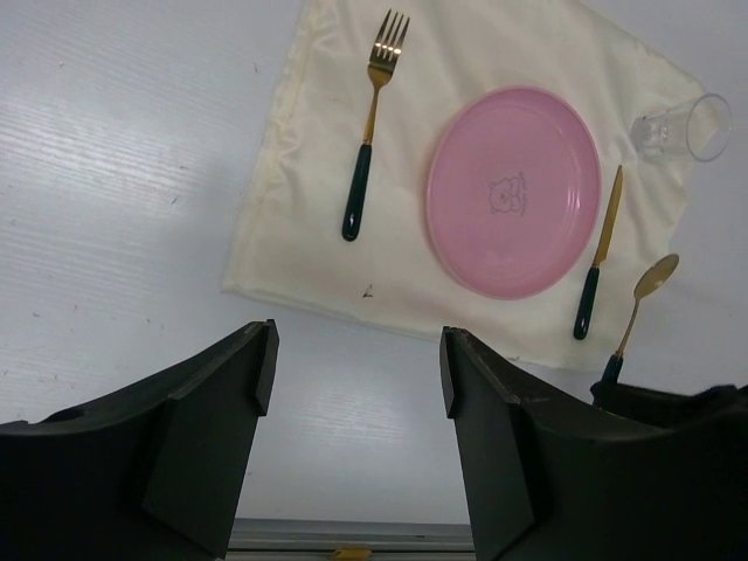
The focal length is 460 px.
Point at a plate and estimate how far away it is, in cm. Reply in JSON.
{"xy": [512, 195], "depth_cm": 45.3}
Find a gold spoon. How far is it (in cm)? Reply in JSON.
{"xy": [658, 274], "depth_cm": 53.5}
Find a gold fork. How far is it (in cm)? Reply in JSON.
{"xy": [388, 43], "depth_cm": 38.6}
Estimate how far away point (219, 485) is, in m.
0.108
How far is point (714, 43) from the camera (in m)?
0.512
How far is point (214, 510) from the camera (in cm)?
10.5
